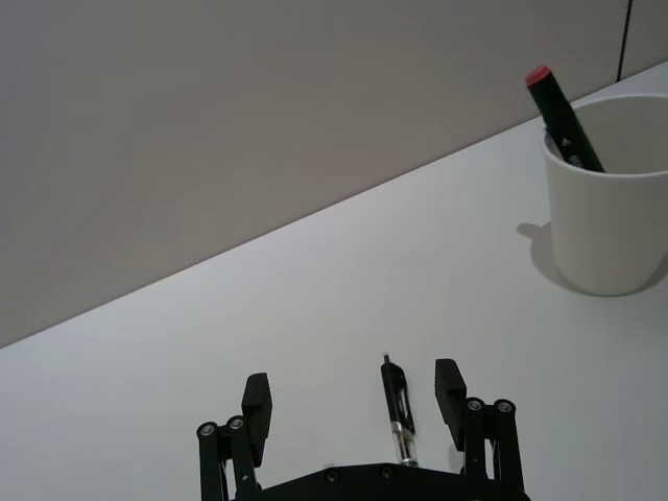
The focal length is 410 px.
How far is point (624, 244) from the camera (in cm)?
24.0
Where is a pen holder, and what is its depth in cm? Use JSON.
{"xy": [611, 214], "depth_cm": 22.8}
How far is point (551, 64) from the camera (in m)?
0.435
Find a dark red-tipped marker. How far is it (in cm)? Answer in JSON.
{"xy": [562, 124], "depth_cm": 24.5}
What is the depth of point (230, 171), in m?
0.402
